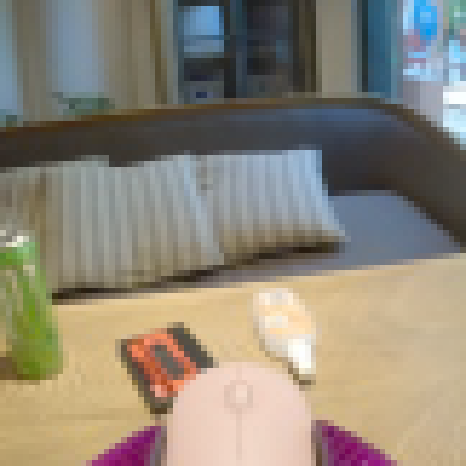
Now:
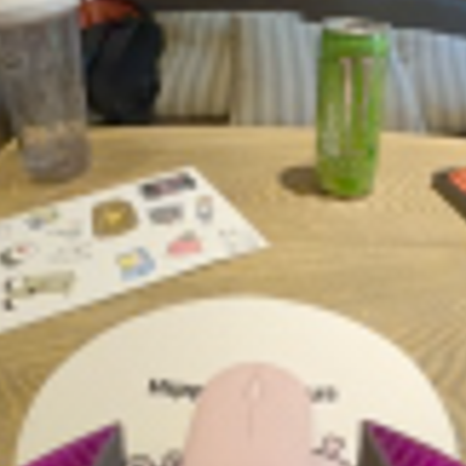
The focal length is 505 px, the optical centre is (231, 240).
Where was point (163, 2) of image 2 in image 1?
out of view
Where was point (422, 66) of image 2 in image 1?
[221, 192]
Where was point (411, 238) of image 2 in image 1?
[76, 414]
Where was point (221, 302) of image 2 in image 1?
out of view
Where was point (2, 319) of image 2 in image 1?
out of view
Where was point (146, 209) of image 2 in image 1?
out of view
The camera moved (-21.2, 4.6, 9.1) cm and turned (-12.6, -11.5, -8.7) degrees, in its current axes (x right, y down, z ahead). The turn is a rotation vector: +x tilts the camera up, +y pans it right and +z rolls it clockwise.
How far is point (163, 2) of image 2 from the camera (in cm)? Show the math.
In image 1: out of view, so can't triangulate
Estimated depth ≈ 141.5 cm
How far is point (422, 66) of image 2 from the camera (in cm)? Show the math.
In image 1: (221, 192)
Lens distortion: too large to triangulate
Estimated depth ≈ 115.6 cm
